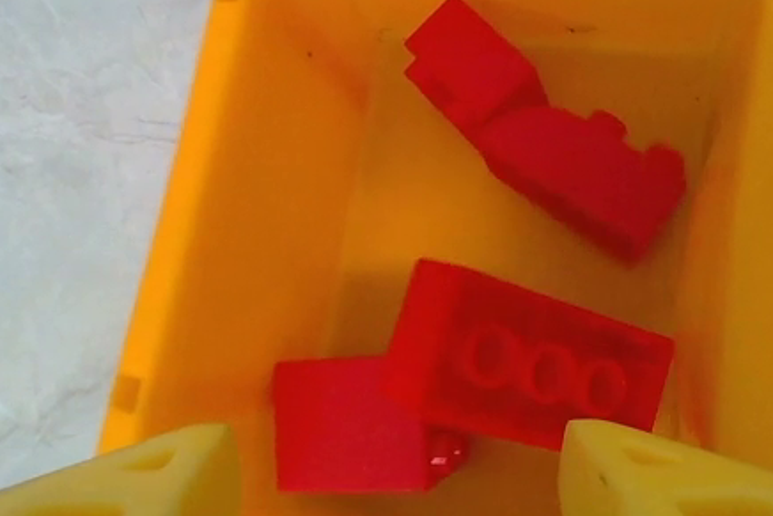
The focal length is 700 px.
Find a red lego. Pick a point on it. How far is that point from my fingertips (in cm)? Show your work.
Where the fingertips would meet: pixel (396, 458), depth ≈ 9.3 cm
Red lego: pixel (344, 437), depth ≈ 16.7 cm
Ahead = object depth - fingertip depth = 16.7 - 9.3 = 7.4 cm
Right of the fingertips ≈ -1.1 cm
Down from the fingertips ≈ 2.3 cm
Straight-line distance = sqrt(ahead^2 + right^2 + down^2) = sqrt(7.4^2 + (-1.1)^2 + 2.3^2) = 7.8 cm
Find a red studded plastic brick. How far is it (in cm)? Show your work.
Pixel: (474, 77)
Edge pixels: (438, 109), (506, 41)
Size in pixels = sqrt((506 - 438)^2 + (109 - 41)^2) = 96 px
Real size ≈ 2.5 cm
Distance from the camera = focal length * real size / size in pixels = 700 * 2.5 / 96 = 18.2 cm
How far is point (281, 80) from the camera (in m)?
0.168
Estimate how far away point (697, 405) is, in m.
0.126
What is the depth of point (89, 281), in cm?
24.3
